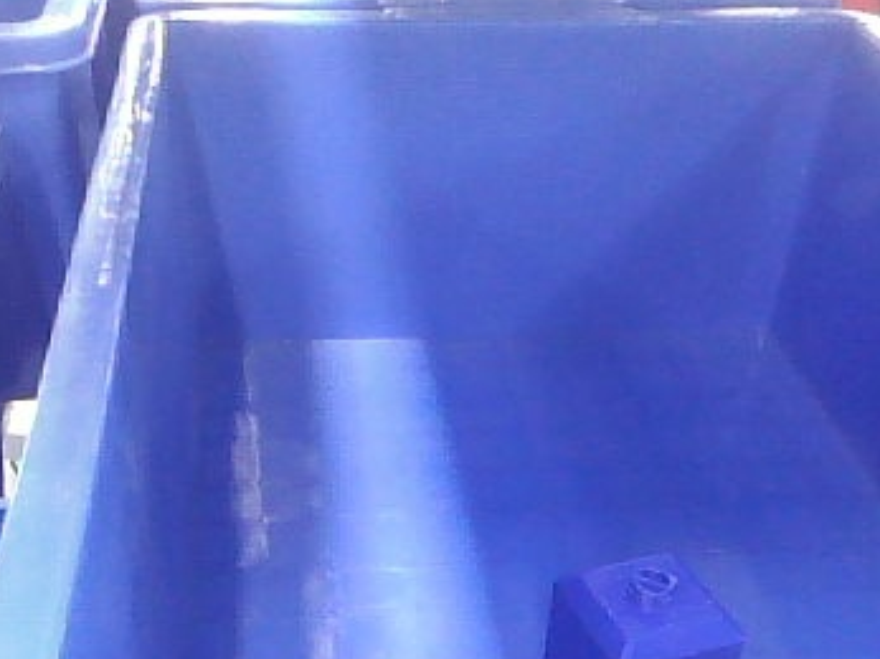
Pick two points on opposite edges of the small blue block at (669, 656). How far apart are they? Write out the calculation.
Physical span ≈ 6.1 cm
Opposite edges: (546, 656), (739, 656)
Span in the image = 739 - 546 = 193 px
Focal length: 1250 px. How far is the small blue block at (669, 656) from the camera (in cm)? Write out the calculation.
Depth = focal length * physical span / span in the image = 1250 * 6.1 / 193 = 39.5 cm
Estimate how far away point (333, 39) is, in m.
0.585
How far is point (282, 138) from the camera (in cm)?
60.8
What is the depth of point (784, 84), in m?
0.613
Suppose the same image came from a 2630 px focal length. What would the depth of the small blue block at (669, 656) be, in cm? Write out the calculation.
Depth = focal length * physical span / span in the image = 2630 * 6.1 / 193 = 83.1 cm
